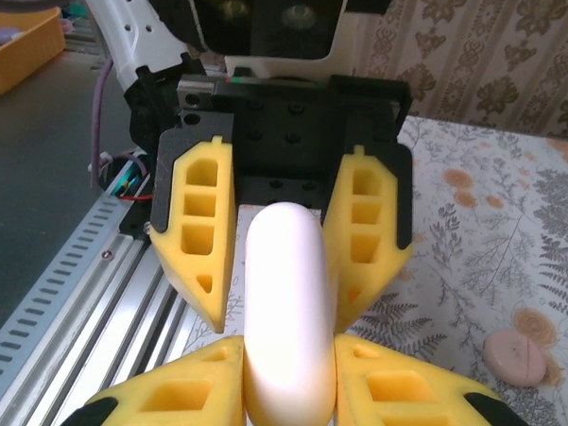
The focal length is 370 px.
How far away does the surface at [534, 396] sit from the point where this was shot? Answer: approximately 31.1 cm
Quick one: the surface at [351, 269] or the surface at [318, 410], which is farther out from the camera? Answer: the surface at [351, 269]
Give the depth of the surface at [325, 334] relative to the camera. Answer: approximately 8.3 cm
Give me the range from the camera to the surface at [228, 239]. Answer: approximately 12.7 cm
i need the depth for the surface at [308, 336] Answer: approximately 8.0 cm
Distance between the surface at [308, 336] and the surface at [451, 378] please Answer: approximately 2.9 cm
